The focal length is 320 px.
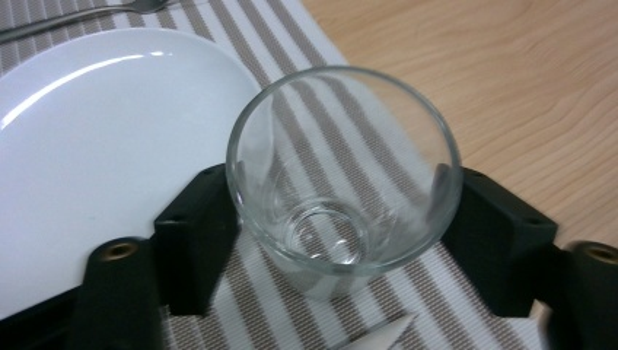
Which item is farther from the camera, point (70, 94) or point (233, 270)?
point (70, 94)

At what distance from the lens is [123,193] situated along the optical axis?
19.4cm

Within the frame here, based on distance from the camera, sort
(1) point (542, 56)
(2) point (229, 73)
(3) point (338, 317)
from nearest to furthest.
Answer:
(3) point (338, 317)
(2) point (229, 73)
(1) point (542, 56)

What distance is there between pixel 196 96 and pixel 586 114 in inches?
10.94

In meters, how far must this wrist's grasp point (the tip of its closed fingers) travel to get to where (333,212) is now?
0.072

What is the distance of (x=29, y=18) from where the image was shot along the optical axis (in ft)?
0.886

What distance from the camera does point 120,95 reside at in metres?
0.223

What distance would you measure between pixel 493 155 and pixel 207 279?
202mm

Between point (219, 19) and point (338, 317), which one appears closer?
point (338, 317)

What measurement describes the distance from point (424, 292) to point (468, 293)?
24mm

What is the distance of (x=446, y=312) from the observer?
16.9 cm

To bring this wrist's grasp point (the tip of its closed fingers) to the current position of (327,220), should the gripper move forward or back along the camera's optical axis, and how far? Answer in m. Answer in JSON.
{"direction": "forward", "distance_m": 0.070}

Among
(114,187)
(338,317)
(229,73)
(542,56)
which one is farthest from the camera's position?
(542,56)

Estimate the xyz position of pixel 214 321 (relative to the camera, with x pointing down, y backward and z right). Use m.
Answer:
(0.078, -0.167, -0.050)

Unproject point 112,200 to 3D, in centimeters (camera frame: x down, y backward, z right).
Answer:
(1.5, -19.2, -12.0)

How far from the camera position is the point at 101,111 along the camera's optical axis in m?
0.218

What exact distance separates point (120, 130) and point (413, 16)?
0.245 meters

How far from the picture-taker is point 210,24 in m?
0.265

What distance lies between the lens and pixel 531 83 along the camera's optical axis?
0.773ft

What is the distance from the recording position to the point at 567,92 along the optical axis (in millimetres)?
232

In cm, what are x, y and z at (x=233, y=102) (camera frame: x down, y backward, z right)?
(-4.9, -21.5, -5.1)

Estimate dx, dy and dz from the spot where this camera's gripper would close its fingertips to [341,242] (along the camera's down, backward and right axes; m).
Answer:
(0.031, -0.065, 0.009)

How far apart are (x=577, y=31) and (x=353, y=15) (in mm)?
184

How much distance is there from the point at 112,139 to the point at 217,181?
16.2cm

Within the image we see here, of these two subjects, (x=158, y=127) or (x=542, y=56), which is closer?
(x=158, y=127)

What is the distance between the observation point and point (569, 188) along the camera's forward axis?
200 mm

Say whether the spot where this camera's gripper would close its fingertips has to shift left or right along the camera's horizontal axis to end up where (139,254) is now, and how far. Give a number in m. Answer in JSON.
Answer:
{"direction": "left", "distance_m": 0.046}
